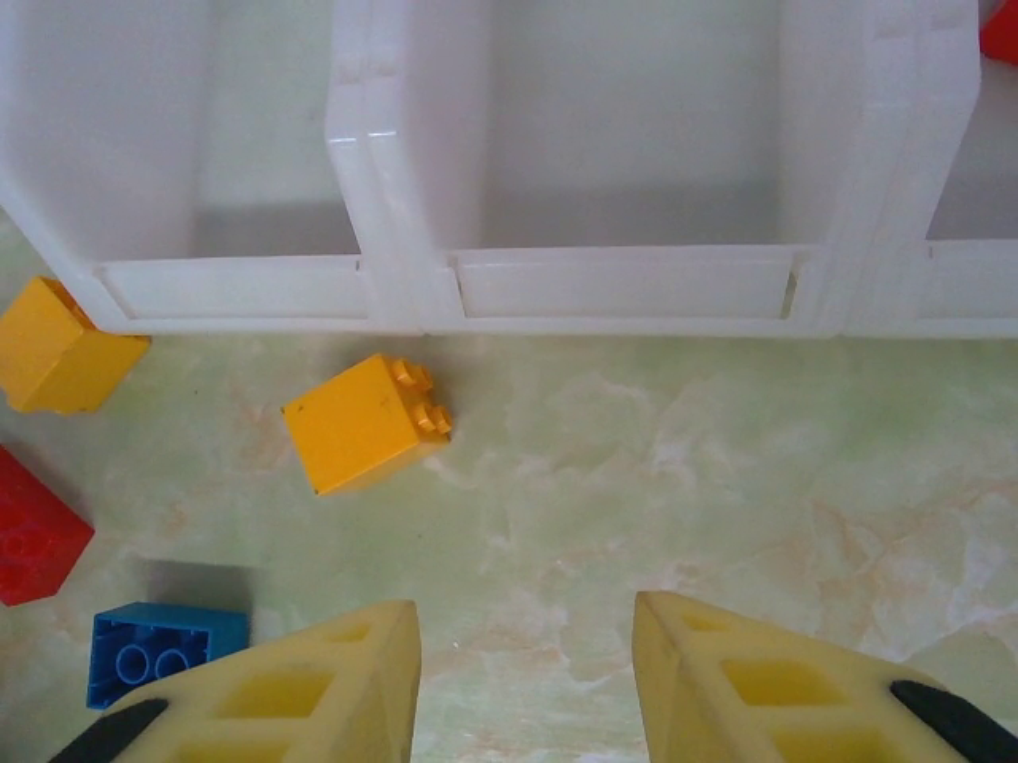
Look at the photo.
range the containers at pixel (621, 286) to the yellow brick at pixel (366, 422): 8.7 cm
the yellow brick width, estimated: 3.4 cm
the yellow brick estimated length: 4.8 cm
